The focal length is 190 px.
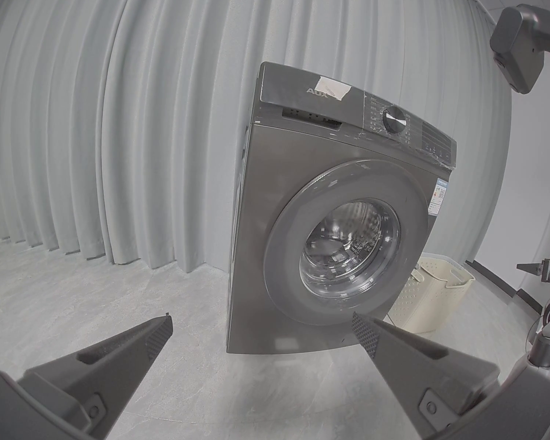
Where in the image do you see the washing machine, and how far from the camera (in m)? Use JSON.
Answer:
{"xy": [272, 159], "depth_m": 0.356}

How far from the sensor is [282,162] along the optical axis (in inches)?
14.21

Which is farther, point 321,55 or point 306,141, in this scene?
point 321,55

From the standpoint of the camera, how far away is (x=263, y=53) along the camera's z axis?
0.664m

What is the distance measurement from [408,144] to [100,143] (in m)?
1.109

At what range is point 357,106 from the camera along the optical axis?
0.338 meters

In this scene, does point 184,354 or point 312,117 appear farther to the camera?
point 184,354

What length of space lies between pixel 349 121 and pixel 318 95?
78 millimetres

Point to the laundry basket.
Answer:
(436, 296)

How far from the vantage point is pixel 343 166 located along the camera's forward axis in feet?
1.201

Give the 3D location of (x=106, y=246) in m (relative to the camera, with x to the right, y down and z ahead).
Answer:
(-0.865, 0.138, 0.764)

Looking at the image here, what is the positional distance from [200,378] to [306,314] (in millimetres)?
402

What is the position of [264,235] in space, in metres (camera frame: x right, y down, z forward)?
(-0.023, 0.033, 0.413)

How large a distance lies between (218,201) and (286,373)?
30.28 inches

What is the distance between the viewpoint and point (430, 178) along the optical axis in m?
0.440

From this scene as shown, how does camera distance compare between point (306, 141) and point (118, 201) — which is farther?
point (118, 201)

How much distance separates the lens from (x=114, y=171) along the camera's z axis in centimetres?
68.2

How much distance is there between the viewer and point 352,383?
53.6cm

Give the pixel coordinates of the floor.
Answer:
(38, 272)

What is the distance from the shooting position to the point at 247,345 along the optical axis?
56.1cm
